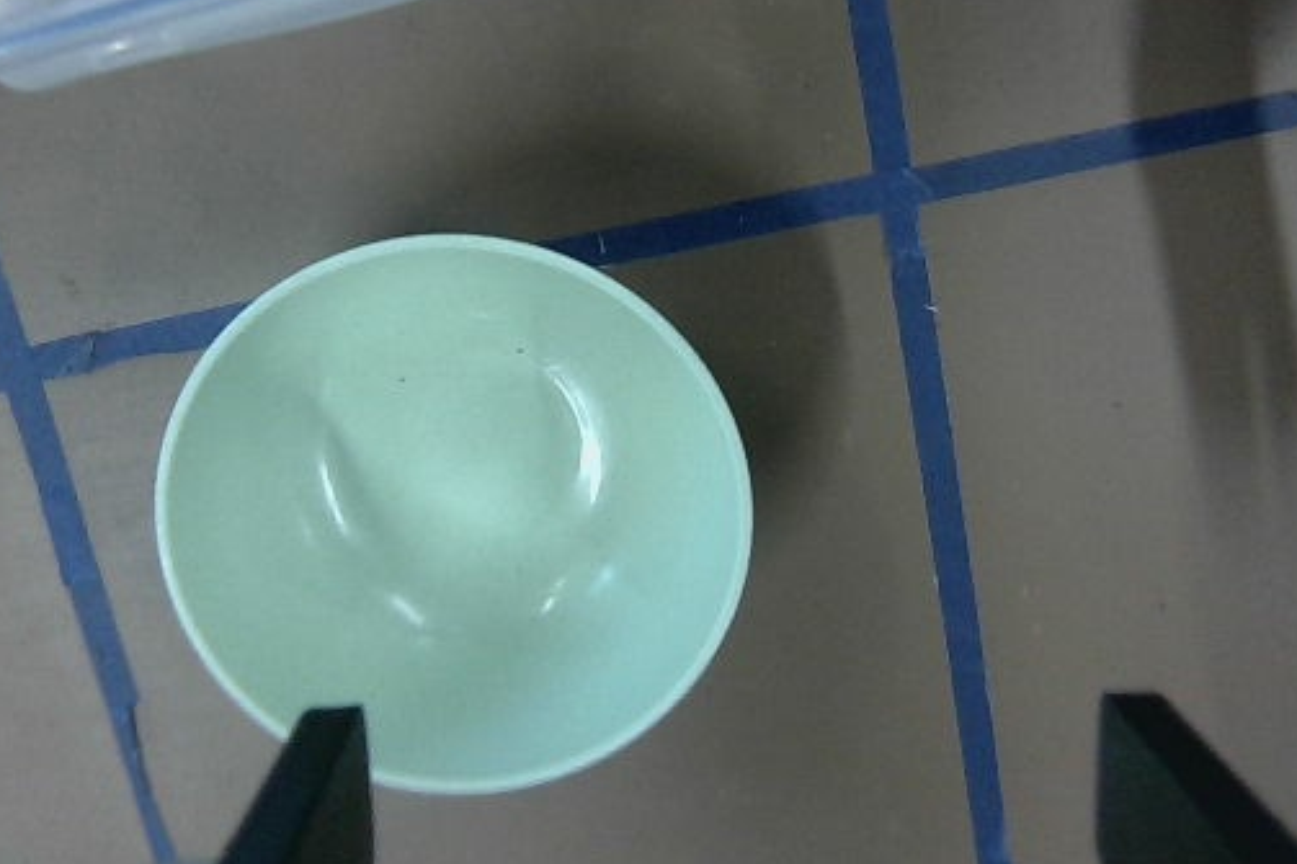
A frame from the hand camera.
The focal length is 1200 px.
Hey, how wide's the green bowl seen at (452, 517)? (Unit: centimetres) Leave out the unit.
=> 13.4
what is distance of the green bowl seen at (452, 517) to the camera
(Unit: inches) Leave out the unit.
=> 12.9
